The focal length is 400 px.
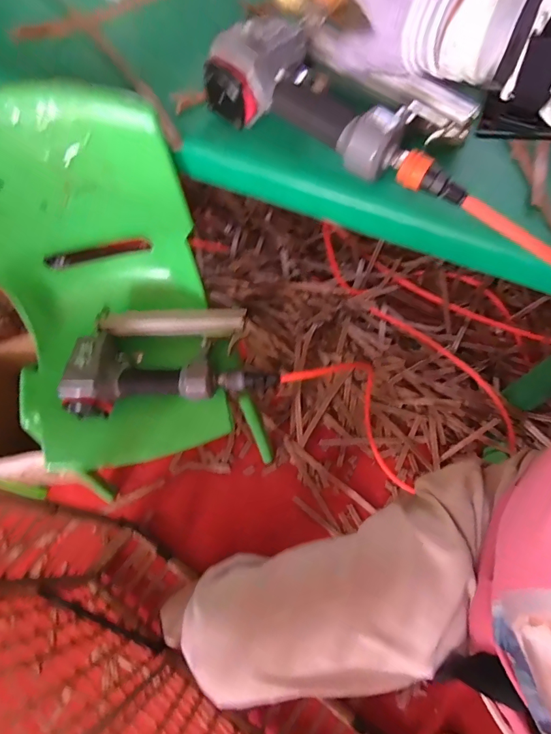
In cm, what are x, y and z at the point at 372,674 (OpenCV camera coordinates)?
(8.6, 27.4, 32.1)

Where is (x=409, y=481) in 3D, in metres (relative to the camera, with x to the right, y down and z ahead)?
(0.266, 0.231, 0.759)

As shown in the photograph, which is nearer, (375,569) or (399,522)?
(375,569)

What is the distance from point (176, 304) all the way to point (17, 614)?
45.7cm

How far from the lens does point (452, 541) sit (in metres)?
0.345

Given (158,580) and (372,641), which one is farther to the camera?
(158,580)

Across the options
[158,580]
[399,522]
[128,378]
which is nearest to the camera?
[399,522]

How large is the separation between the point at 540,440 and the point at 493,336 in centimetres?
26.2

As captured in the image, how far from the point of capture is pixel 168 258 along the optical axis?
59.3 centimetres

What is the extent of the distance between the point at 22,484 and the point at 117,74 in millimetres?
652

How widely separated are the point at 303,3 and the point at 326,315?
1.546ft

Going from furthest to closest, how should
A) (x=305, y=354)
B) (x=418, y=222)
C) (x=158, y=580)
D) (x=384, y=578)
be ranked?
1. (x=305, y=354)
2. (x=158, y=580)
3. (x=418, y=222)
4. (x=384, y=578)

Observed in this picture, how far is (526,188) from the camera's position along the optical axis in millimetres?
411

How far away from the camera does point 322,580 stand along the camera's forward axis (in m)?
0.320

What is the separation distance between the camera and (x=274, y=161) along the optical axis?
447 mm

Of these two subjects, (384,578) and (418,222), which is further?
(418,222)

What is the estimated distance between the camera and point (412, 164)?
1.283ft

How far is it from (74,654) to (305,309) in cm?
70.2

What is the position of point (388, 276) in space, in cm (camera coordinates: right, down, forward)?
(26.0, -19.9, 93.0)

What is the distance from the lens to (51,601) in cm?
54.6

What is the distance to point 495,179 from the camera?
1.377 feet

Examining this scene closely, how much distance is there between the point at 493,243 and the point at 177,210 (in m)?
0.356

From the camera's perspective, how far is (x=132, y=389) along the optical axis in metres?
0.542
